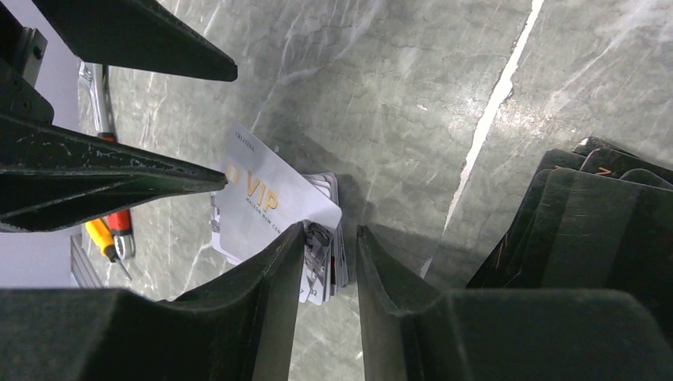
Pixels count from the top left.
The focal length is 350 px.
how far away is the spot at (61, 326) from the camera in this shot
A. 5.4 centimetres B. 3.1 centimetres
B. 3.1 centimetres
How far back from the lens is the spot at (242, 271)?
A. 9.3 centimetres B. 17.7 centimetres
A. 9.3 centimetres
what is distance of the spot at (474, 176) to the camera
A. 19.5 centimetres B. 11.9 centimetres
B. 11.9 centimetres
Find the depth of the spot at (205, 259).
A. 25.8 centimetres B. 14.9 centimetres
A. 25.8 centimetres
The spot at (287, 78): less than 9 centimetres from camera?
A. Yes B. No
B. No
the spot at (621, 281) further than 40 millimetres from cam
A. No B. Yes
B. Yes
